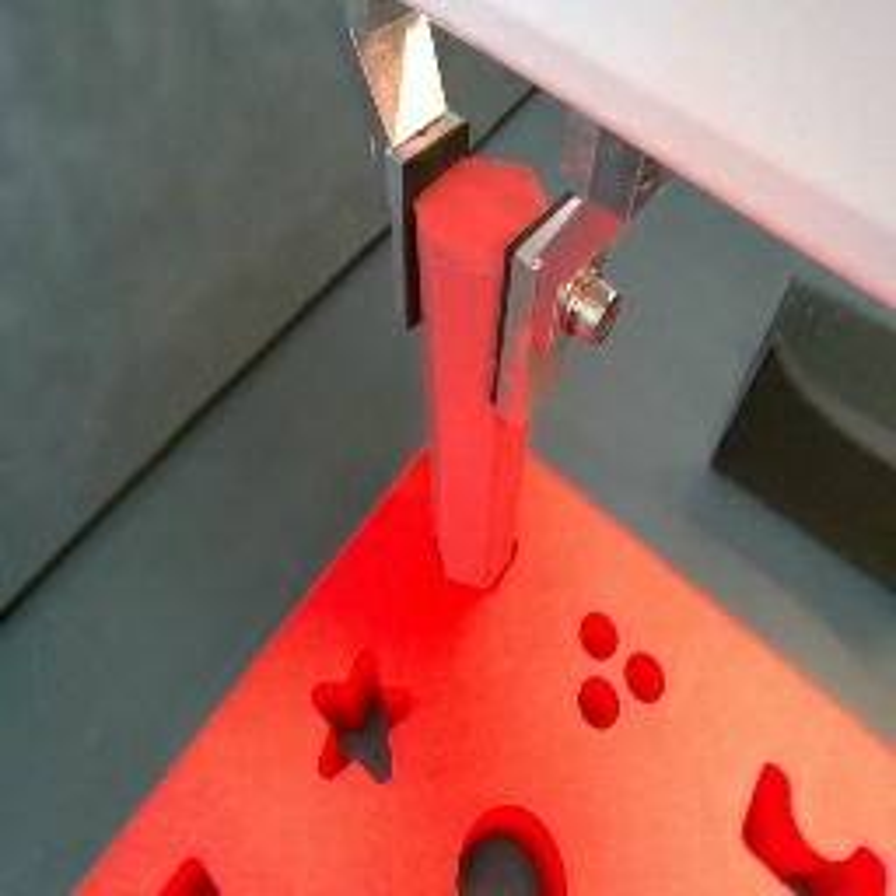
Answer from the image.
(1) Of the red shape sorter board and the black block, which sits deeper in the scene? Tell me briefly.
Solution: The farther one is the black block.
